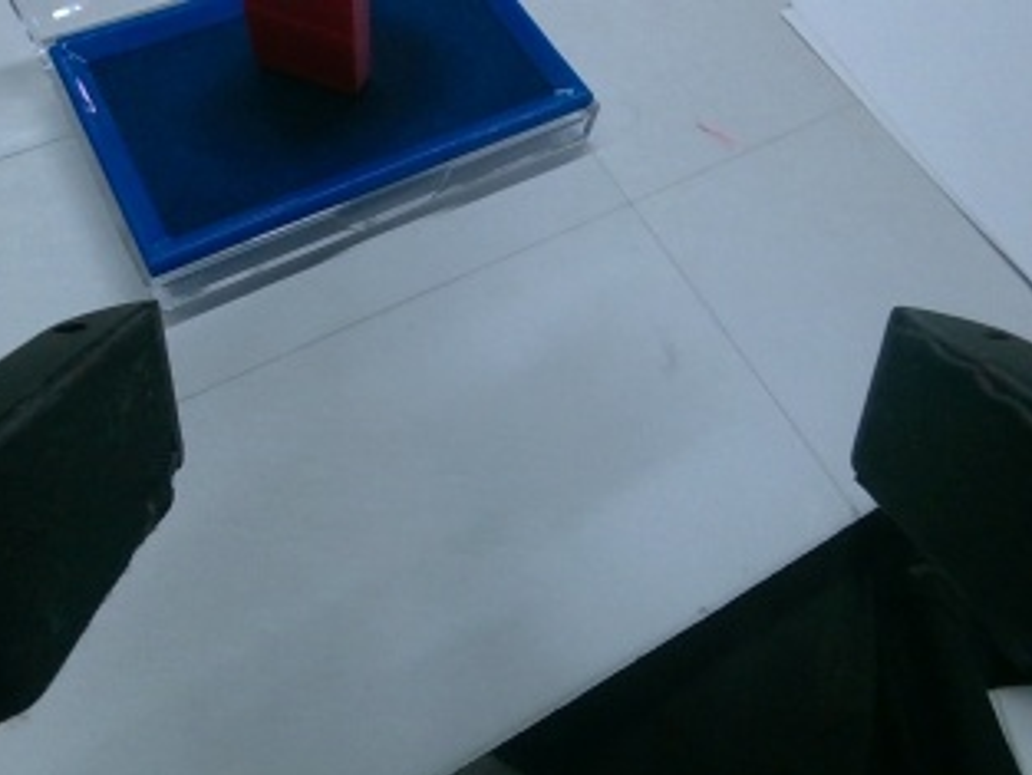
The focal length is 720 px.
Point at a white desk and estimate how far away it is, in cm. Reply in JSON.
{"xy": [430, 496], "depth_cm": 17.4}
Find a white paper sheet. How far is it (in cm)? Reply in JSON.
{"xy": [1007, 150], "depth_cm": 23.4}
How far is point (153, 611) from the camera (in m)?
0.158
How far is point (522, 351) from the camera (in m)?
0.191
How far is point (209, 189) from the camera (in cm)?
18.7
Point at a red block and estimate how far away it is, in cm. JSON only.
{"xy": [314, 37], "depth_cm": 19.2}
